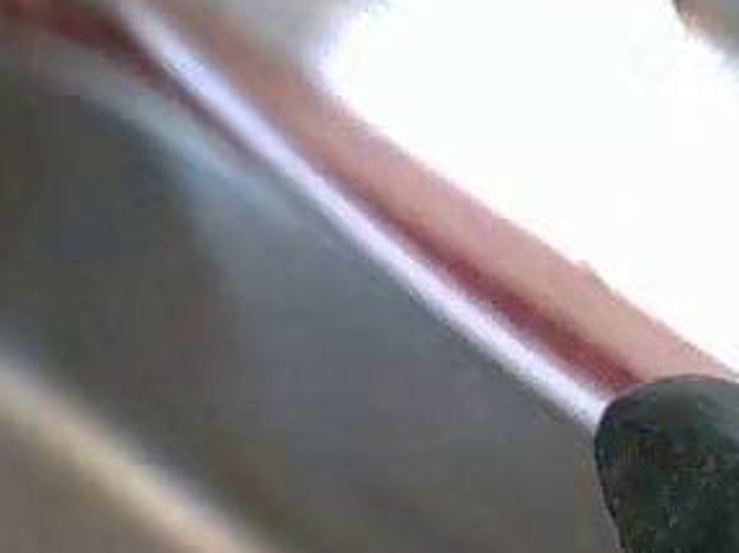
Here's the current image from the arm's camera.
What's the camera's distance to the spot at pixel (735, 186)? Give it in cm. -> 39.6
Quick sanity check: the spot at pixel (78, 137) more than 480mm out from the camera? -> no
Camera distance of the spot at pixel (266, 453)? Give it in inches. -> 14.7
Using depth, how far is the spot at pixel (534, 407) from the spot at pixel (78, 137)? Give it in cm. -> 17.8
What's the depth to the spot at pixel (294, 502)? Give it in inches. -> 14.8
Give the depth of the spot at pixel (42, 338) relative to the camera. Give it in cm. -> 38.2
